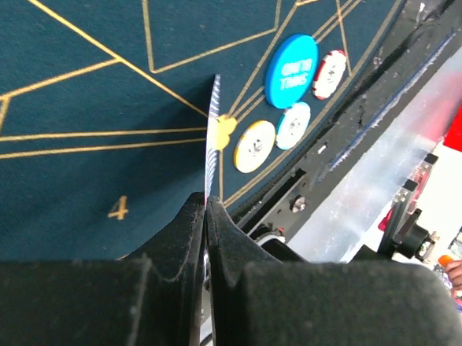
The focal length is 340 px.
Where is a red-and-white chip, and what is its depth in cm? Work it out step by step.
Position in the image: (330, 70)
Edge pixels: (317, 97), (341, 50)
Apparent size = √((341 − 317)² + (97 − 50)²) = 53 px
Physical size ≈ 4.0 cm
Depth = focal length × physical size ÷ apparent size = 340 × 4.0 ÷ 53 = 25.7 cm
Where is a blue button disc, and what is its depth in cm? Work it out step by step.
Position in the image: (293, 62)
Edge pixels: (277, 107), (304, 34)
Apparent size = √((304 − 277)² + (107 − 34)²) = 78 px
Physical size ≈ 4.9 cm
Depth = focal length × physical size ÷ apparent size = 340 × 4.9 ÷ 78 = 21.4 cm
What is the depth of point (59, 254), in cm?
16.7
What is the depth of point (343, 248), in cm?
69.6
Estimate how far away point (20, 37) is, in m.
0.110
